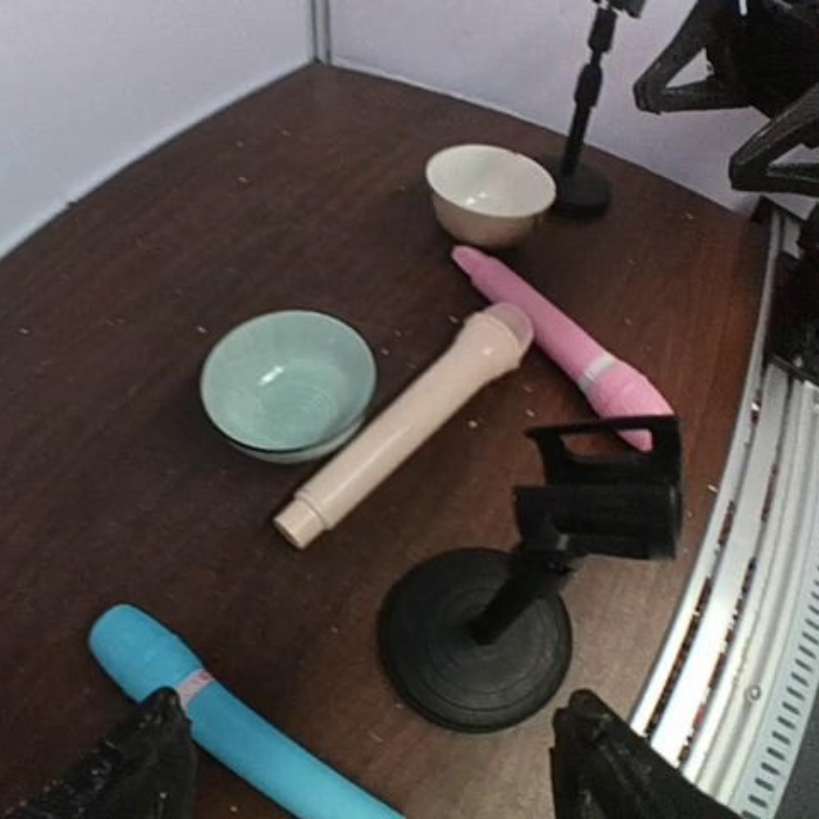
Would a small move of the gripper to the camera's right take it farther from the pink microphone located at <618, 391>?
No.
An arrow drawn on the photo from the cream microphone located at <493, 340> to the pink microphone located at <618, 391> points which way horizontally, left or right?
Right.
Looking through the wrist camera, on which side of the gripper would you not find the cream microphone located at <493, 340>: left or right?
Left.
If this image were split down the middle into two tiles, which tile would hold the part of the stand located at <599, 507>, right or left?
Right.
